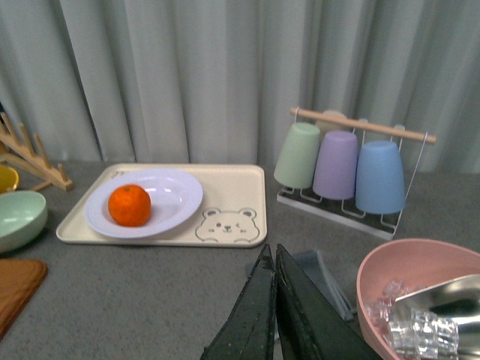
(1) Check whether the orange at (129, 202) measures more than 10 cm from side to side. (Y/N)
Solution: N
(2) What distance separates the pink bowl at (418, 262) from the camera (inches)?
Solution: 15.5 in from the camera.
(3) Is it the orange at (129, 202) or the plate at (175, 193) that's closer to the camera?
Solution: The orange is nearer the lens.
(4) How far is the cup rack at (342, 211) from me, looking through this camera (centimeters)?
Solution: Roughly 59.0 cm from the viewpoint.
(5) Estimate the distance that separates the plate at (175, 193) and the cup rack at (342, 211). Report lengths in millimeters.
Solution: ~352 mm
